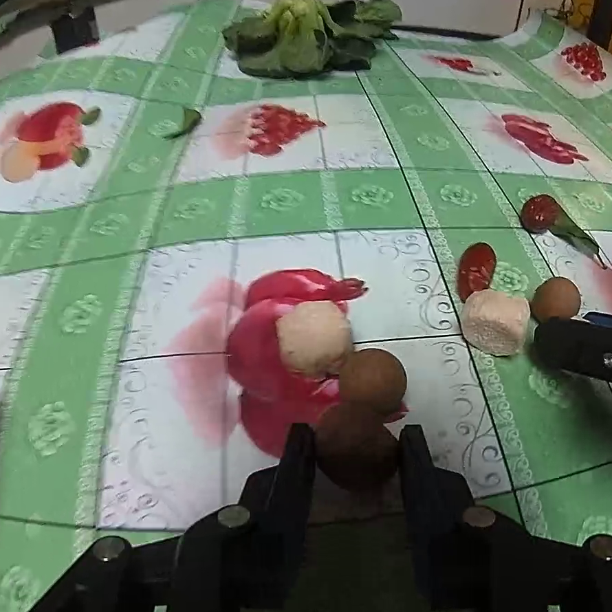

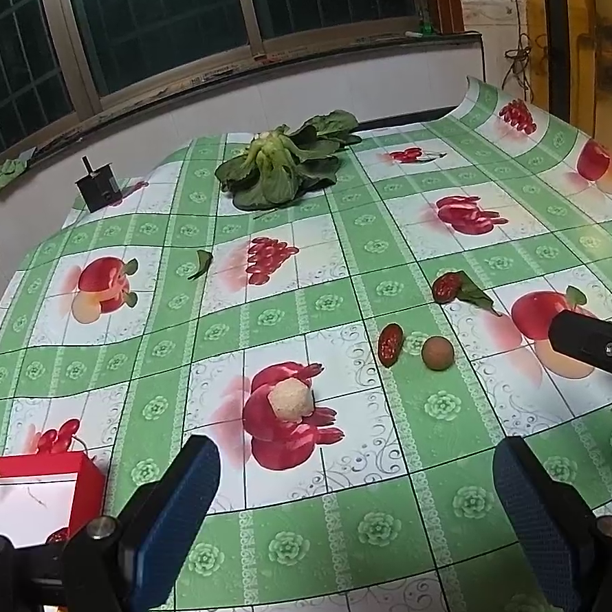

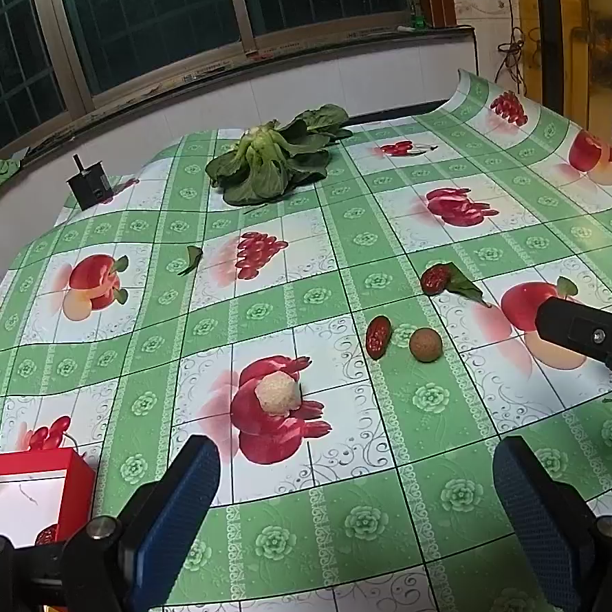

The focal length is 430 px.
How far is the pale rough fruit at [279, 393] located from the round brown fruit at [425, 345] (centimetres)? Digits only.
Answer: 9.5
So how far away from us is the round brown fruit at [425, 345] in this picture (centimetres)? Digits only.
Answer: 26.5
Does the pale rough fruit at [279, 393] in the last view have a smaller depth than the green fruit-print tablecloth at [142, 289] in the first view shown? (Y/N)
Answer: N
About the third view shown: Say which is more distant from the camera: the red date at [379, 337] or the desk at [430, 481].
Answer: red date
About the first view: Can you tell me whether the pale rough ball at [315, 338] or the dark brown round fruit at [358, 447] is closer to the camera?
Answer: dark brown round fruit
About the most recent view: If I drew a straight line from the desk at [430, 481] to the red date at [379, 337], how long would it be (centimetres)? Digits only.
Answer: 10.6
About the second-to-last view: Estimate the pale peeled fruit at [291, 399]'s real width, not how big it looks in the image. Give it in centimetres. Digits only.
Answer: 2.7
